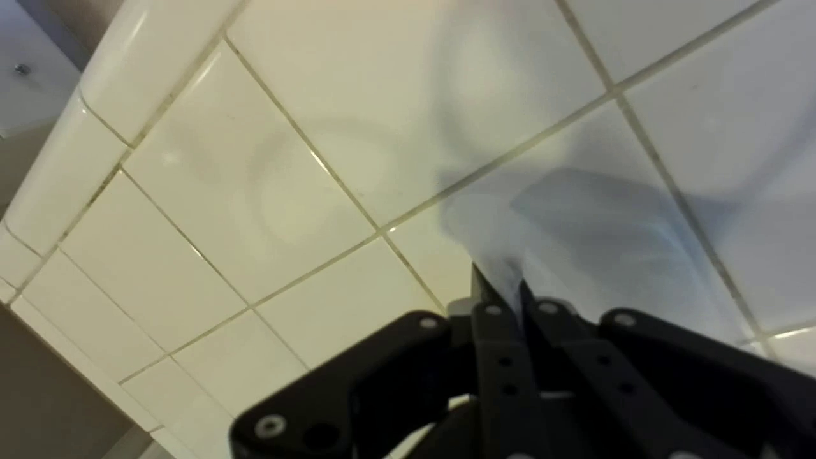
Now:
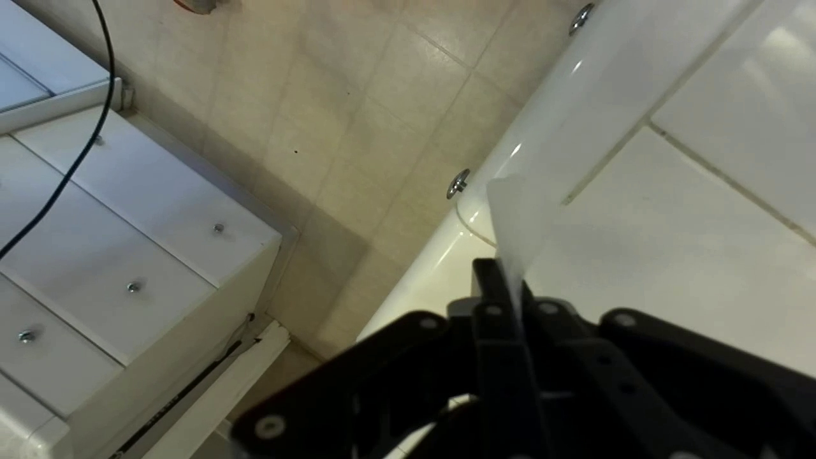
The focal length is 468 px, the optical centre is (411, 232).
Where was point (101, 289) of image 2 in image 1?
out of view
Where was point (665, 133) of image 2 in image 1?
[238, 53]
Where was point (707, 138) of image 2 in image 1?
[269, 69]
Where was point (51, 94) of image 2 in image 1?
out of view
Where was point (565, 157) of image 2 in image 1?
[162, 50]
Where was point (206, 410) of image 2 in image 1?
out of view
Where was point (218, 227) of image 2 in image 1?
[24, 69]
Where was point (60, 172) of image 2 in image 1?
out of view
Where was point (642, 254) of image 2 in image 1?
[233, 172]
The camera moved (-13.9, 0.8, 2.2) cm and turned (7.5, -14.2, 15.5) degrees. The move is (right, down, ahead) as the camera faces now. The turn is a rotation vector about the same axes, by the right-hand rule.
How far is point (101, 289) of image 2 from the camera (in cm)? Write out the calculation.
Same point in image 1: out of view, so can't triangulate
Estimated depth ≈ 119.5 cm
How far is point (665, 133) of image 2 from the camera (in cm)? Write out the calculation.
Same point in image 1: (238, 53)
Lens distortion: small
Corrected for the turn = (238, 53) rotated by (-7.5, 14.2, -15.5) degrees = (334, 161)
Shift in x = 334 - 665 = -331 px
Pixels from centre = 334 - 411 = -77 px
Depth = (focal length * move right - pixels from centre * move ahead) / shift = (468 * (-13.9) - (-77) * 2.2) / (-331) = (-6505.2 - (-169.4)) / (-331) = -6335.8 / (-331) = 19.1 cm
